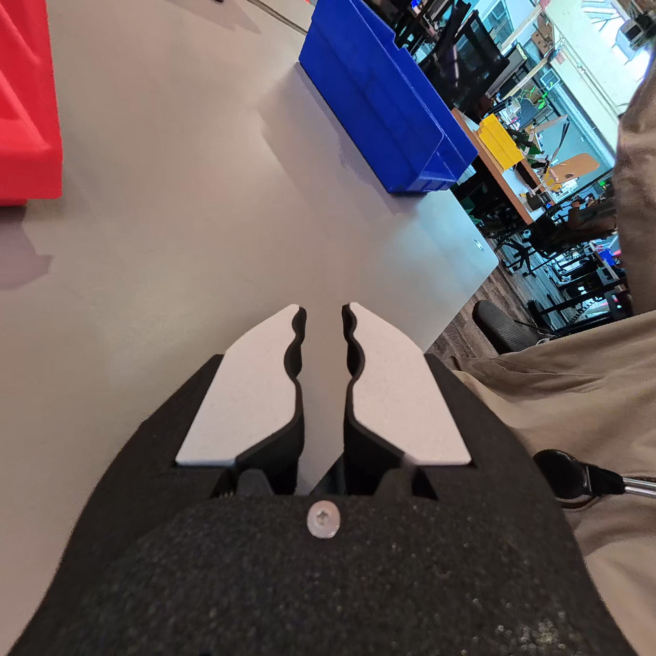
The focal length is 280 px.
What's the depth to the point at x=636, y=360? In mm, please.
It's roughly 263 millimetres from the lens.
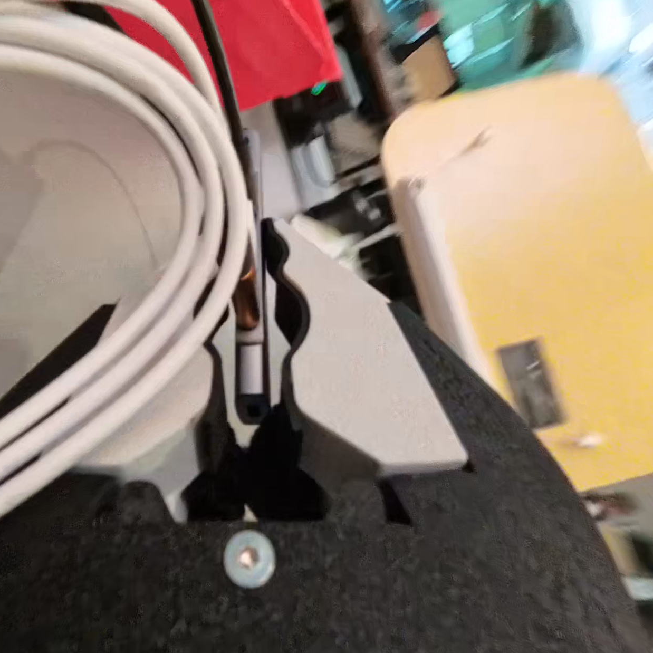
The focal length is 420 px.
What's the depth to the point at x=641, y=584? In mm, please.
It's roughly 4671 millimetres from the lens.
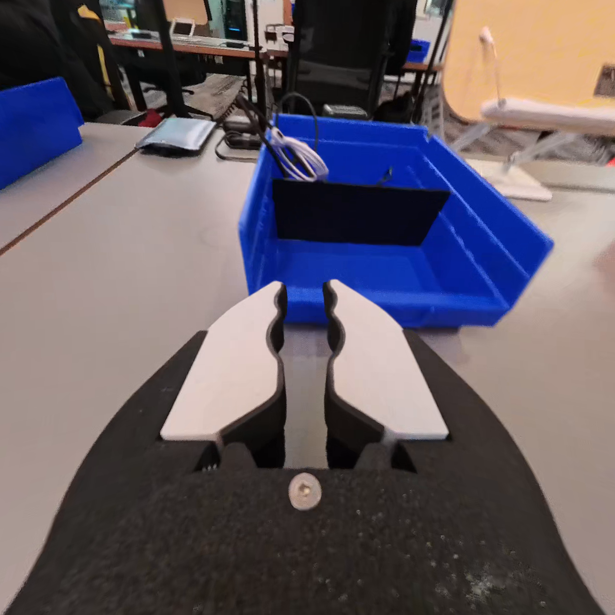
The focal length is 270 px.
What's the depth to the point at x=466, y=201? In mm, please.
It's roughly 267 millimetres from the lens.
